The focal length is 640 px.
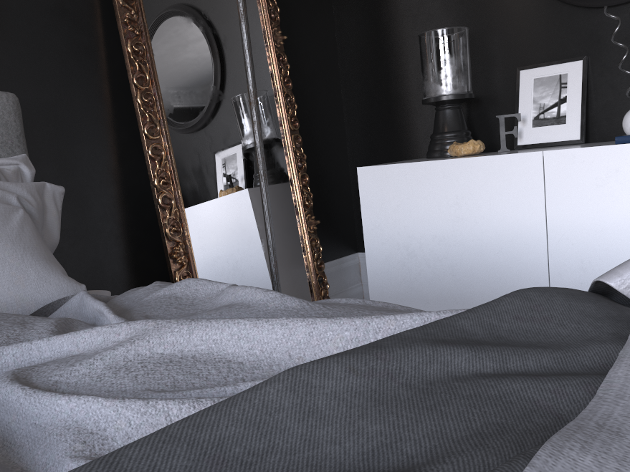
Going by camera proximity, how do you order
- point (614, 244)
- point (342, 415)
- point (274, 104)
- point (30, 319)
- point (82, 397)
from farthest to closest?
point (274, 104)
point (614, 244)
point (30, 319)
point (82, 397)
point (342, 415)

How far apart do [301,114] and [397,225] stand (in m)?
0.99

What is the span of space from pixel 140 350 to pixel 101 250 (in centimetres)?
186

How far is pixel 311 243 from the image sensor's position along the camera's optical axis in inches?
134

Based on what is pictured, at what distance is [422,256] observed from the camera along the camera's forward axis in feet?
9.79

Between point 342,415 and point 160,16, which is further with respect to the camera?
point 160,16

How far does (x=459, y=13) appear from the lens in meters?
3.36

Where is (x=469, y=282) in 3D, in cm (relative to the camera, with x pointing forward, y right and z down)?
(285, 70, 21)

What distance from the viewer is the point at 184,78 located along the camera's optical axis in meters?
2.88

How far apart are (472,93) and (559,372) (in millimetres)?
2702

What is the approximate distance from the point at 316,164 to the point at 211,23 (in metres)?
1.04

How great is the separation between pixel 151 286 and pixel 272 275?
3.12 feet

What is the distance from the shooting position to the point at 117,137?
2.73 metres

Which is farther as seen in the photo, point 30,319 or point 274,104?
point 274,104

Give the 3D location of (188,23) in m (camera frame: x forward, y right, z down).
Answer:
(2.93, -0.57, -0.96)

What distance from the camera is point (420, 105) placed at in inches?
142

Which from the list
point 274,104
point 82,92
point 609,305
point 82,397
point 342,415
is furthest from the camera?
point 274,104

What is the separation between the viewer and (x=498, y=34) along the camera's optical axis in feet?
10.7

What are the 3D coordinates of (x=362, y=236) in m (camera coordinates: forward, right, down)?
(4.00, 0.30, 0.00)

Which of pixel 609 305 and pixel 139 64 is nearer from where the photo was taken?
pixel 609 305

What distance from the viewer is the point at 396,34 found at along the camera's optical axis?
3618 millimetres

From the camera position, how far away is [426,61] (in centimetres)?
321

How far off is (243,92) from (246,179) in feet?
1.40
